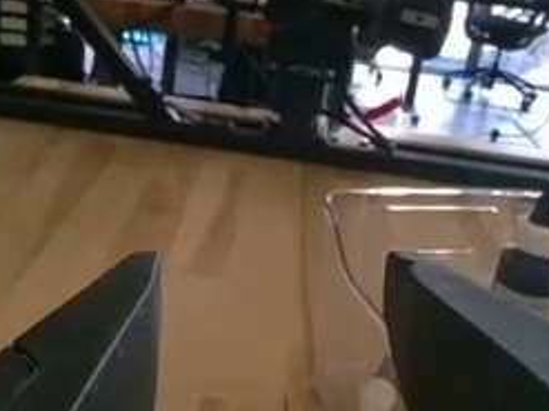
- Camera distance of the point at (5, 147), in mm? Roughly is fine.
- 680 mm
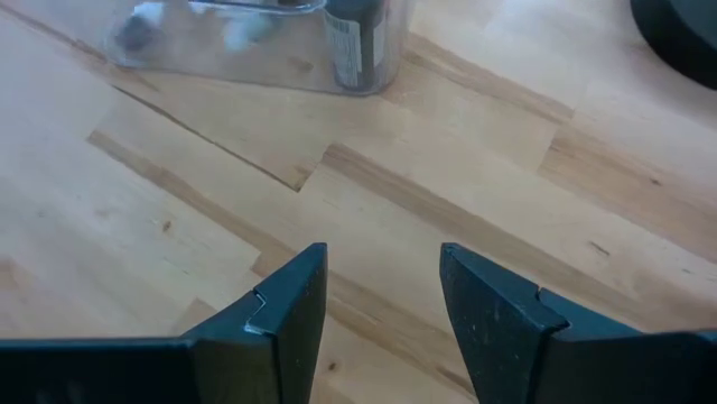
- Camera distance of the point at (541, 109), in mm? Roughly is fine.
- 251 mm
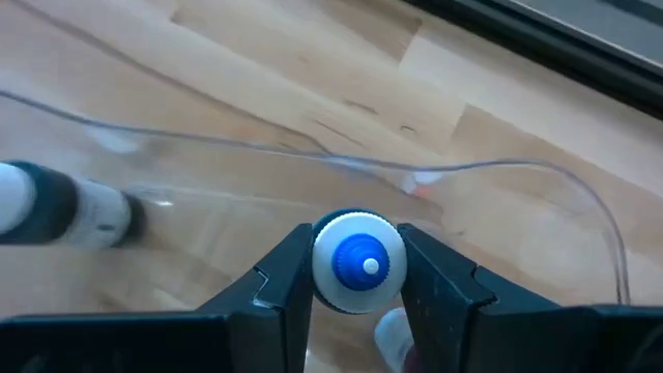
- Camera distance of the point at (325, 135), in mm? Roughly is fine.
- 230 mm
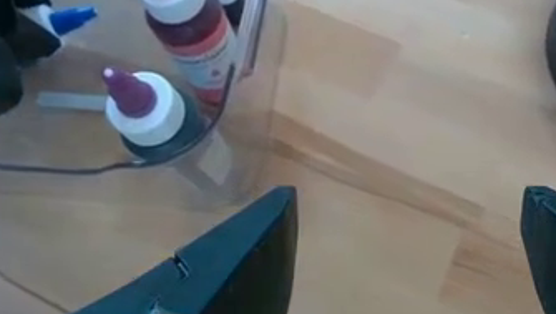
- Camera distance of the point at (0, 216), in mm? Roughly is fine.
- 334 mm
